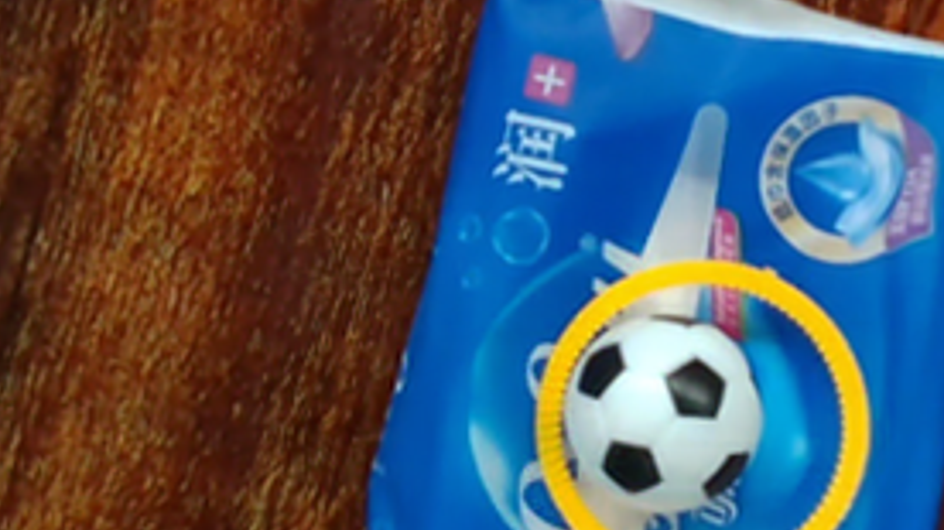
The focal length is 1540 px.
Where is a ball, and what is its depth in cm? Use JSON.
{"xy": [665, 398], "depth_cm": 26.2}
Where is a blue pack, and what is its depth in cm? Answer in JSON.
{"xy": [702, 124], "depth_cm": 27.8}
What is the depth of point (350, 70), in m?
0.325
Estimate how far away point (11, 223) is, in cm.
33.1
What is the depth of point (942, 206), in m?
0.276
